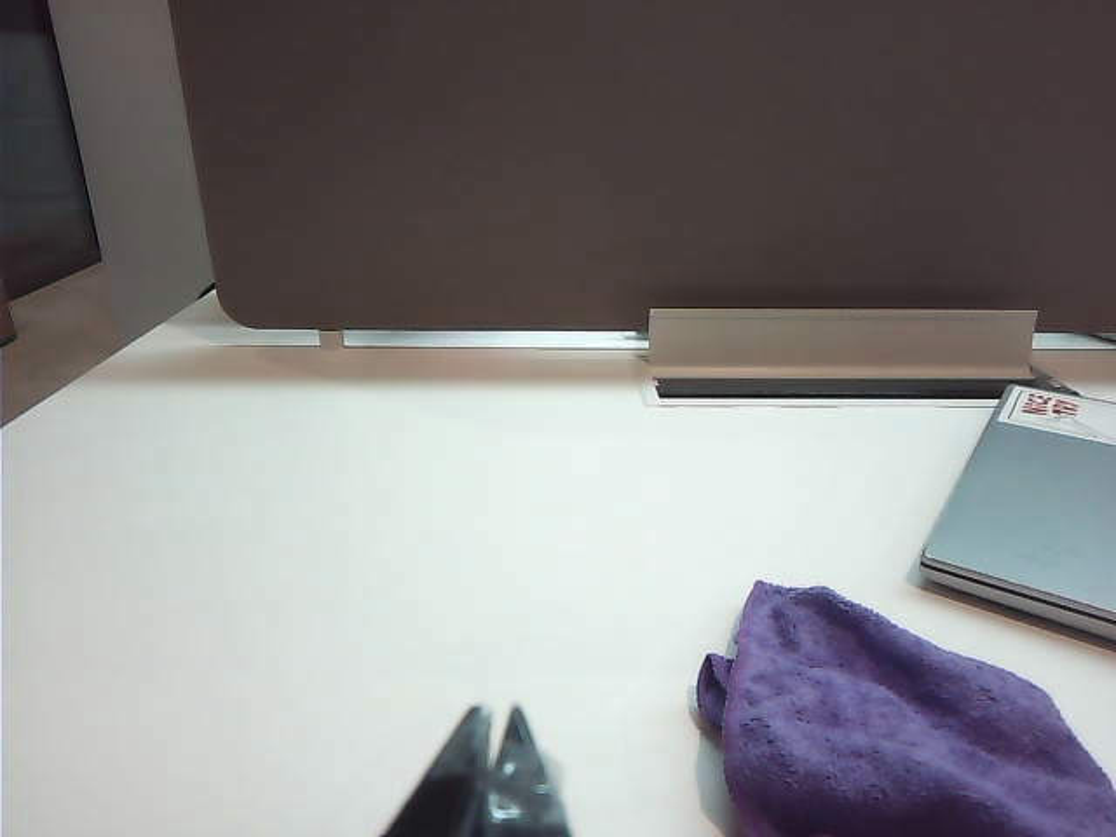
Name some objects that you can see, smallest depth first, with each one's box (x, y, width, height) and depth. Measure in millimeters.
1. purple towel: [698, 582, 418, 255], 302 mm
2. gray rectangular box: [921, 387, 195, 253], 457 mm
3. dark brown desk divider: [171, 0, 945, 330], 716 mm

